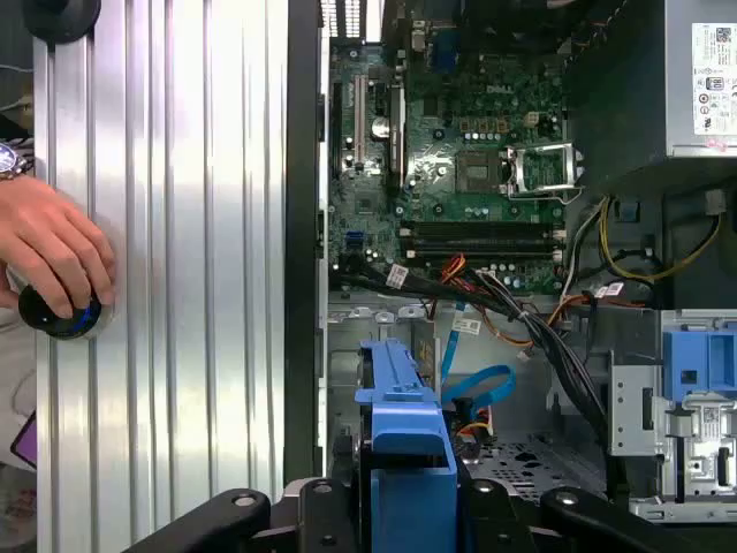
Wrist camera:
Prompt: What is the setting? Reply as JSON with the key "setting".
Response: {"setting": "workspace with an open computer case beside a ribbed metal surface"}

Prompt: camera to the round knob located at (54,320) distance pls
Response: 0.408 m.

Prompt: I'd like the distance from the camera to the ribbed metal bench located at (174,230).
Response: 0.462 m.

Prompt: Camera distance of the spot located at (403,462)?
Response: 0.115 m.

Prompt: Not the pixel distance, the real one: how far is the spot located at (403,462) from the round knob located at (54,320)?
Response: 0.413 m.

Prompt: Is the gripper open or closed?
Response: It looks closed.

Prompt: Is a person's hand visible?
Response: Yes, at the left.

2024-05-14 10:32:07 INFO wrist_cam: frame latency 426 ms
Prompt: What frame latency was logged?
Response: The logged frame latency was 426 ms.

